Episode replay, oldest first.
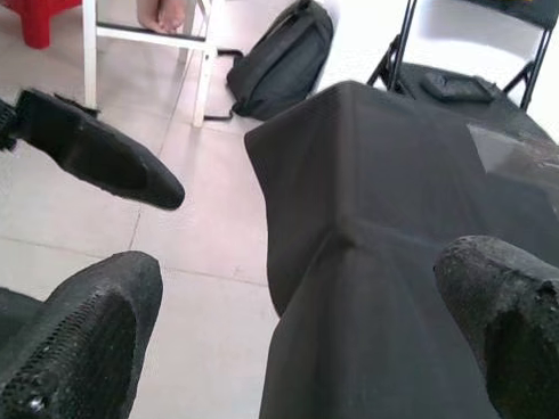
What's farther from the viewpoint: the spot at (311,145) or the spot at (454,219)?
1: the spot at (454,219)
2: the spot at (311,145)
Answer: 2
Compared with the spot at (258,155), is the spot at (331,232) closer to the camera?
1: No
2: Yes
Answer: 2
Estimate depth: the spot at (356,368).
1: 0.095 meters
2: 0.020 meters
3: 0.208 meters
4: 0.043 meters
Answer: 3
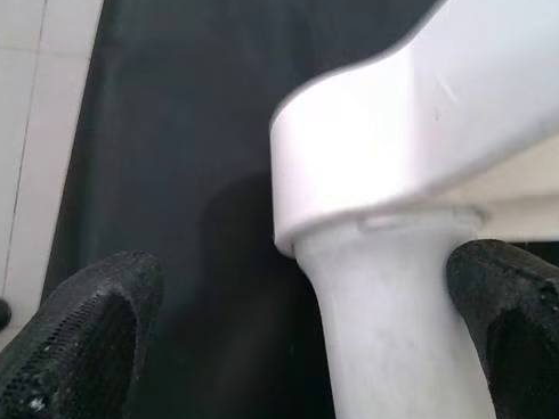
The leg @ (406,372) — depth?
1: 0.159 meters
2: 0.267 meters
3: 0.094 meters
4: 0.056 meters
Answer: 3
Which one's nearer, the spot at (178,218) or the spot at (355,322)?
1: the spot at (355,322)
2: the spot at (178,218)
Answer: 1
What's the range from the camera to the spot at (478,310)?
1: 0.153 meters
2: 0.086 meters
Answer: 2
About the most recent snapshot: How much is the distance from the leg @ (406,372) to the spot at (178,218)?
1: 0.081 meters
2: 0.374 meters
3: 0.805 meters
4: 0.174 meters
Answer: 1
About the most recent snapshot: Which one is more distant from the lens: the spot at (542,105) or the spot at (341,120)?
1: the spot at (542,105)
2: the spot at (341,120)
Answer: 2
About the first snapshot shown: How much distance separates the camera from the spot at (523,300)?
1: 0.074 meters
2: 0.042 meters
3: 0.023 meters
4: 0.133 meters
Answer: 1
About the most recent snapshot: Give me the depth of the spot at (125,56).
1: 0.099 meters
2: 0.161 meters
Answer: 2
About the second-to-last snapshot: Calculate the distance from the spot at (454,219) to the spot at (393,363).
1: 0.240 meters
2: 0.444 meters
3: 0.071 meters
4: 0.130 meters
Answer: 4
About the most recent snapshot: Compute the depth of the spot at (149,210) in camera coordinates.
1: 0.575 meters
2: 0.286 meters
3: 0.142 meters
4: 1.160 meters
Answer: 3
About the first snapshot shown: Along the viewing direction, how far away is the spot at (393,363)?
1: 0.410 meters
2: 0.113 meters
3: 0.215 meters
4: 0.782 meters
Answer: 3
